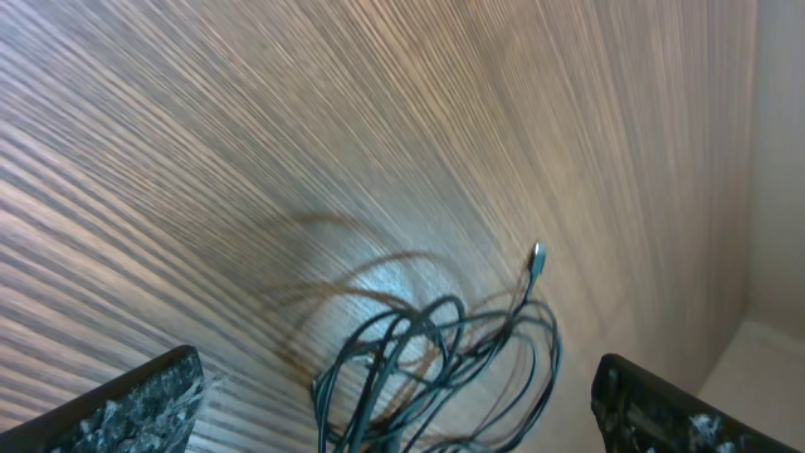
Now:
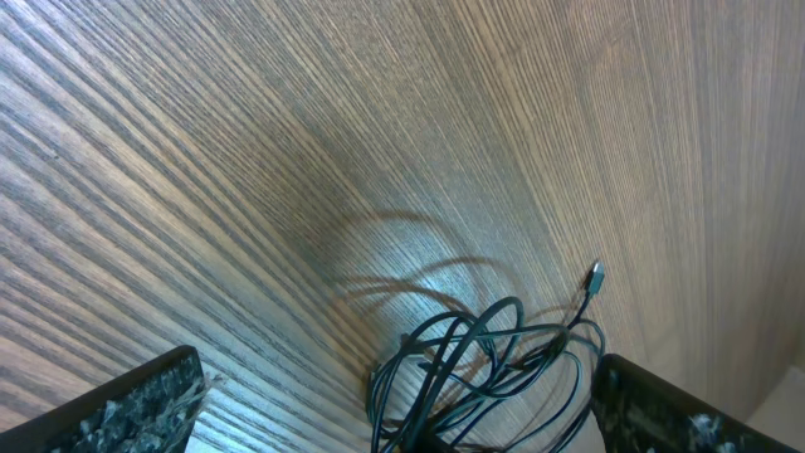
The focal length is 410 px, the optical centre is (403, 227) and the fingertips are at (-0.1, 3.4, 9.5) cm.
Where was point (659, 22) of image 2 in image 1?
[562, 4]
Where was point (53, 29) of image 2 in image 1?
out of view
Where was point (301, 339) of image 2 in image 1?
[235, 356]
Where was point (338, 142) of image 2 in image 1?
[243, 153]
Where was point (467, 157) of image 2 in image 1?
[384, 155]
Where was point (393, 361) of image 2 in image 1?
[334, 365]
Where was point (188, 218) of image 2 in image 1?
[85, 247]
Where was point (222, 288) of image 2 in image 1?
[136, 315]
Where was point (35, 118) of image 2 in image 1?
out of view
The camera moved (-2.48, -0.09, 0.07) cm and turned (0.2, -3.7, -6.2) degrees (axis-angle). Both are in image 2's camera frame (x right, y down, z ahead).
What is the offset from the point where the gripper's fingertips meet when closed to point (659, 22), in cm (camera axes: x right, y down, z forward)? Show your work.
Match in image 1: (562, 4)
Lens distortion: small
Corrected for the turn = (562, 4) rotated by (-0.2, 3.7, 6.2) degrees = (617, 20)
Parallax in x = 617 - 659 = -42 px
Pixels from centre = 617 - 403 = 214 px
Depth = (focal length × move right - pixels from centre × move ahead) / parallax = (410 × (-2.48) - 214 × 0.07) / (-42) = (-1016.8 - 14.98) / (-42) = -1031.78 / (-42) = 24.6 cm
Right of the camera ≈ 15.6 cm
Down from the camera ≈ -12.5 cm
From the fingertips = (right, down, depth) - fingertips = (15.6, -12.5, 24.6) - (-0.1, 3.4, 9.5) = (15.7, -15.9, 15.1) cm
If I closed now, would that point be between the fingertips? no
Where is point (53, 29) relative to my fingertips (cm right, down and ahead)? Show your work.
Match in image 1: out of view, so can't triangulate
Depth by eye ≈ 11.8 cm
Right of the camera ≈ -10.2 cm
Down from the camera ≈ -5.8 cm
From the fingertips = (right, down, depth) - fingertips = (-10.2, -5.8, 11.8) - (-0.1, 3.4, 9.5) = (-10.1, -9.2, 2.3) cm
If I closed now, would that point be between the fingertips? no
